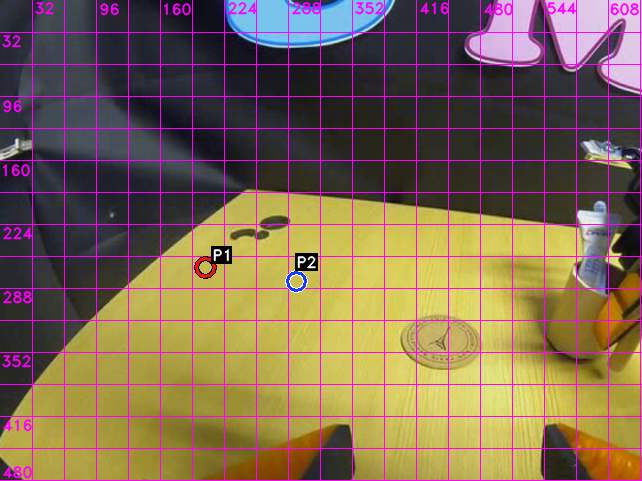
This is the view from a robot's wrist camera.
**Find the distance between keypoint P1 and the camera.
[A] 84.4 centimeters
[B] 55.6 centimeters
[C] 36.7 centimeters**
[B] 55.6 centimeters

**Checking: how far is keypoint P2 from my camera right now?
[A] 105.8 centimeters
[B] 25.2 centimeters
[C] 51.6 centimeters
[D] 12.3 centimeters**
[C] 51.6 centimeters

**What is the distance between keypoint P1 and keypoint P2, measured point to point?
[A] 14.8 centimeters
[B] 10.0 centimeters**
[A] 14.8 centimeters

